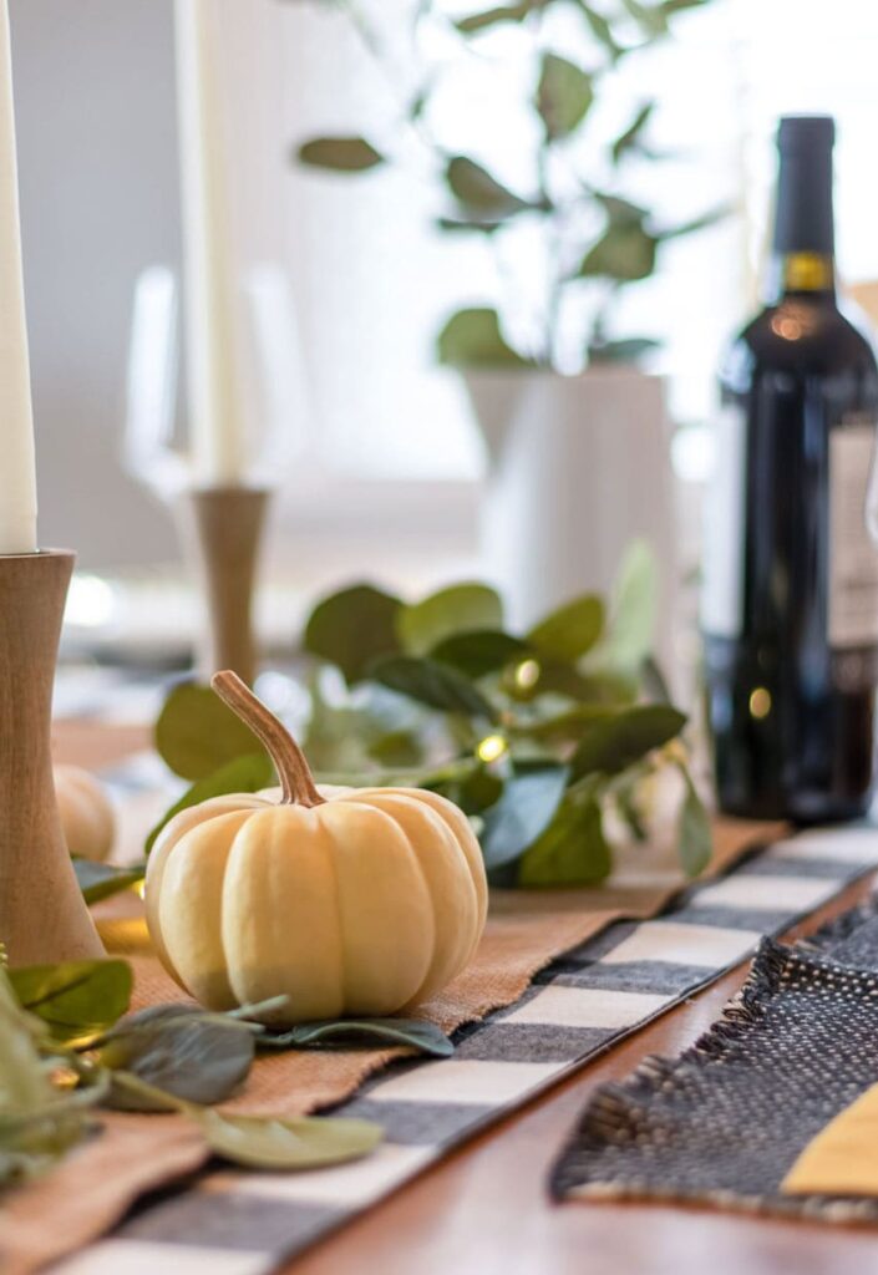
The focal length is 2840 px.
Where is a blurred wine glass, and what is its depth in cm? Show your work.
Position in the image: (255, 369)
Opposite edges: (148, 486), (283, 274)
Size in the image = √((283 - 148)² + (486 - 274)²) = 251 px
Physical size ≈ 11.2 cm
Depth = focal length × physical size / size in the image = 2840 × 11.2 / 251 = 126.7 cm
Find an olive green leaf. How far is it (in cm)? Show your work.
Position in the image: (267, 1132)
Opposite edges: (116, 1086), (371, 1151)
Size in the image = √((371 - 116)² + (1151 - 1086)²) = 263 px
Physical size ≈ 6.8 cm
Depth = focal length × physical size / size in the image = 2840 × 6.8 / 263 = 73.4 cm
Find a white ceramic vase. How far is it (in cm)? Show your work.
Position in the image: (574, 484)
Opposite edges: (554, 372), (671, 674)
Size in the image = √((671 - 554)² + (674 - 372)²) = 324 px
Physical size ≈ 13.8 cm
Depth = focal length × physical size / size in the image = 2840 × 13.8 / 324 = 121.0 cm
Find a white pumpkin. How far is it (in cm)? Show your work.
Position in the image: (314, 890)
Opposite edges: (148, 874), (485, 908)
Size in the image = √((485 - 148)² + (908 - 874)²) = 339 px
Physical size ≈ 9.7 cm
Depth = focal length × physical size / size in the image = 2840 × 9.7 / 339 = 81.3 cm
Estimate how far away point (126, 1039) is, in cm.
76.9
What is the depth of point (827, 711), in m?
1.09
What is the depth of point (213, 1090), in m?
0.76
